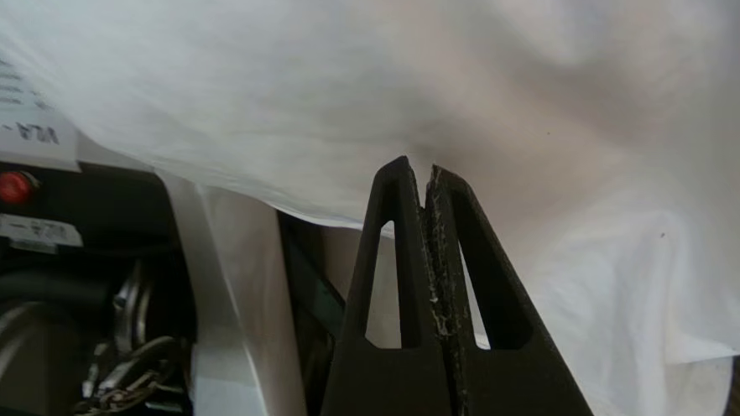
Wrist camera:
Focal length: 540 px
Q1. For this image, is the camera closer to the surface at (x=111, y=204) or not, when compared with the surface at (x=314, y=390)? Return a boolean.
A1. true

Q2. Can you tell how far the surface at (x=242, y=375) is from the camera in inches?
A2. 20.1in

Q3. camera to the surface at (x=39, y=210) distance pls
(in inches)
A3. 18.7in

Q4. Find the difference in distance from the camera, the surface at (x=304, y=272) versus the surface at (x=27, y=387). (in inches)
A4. 6.2in

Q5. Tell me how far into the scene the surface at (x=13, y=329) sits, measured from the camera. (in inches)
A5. 14.2in

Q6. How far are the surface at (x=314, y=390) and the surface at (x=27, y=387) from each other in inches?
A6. 10.4in

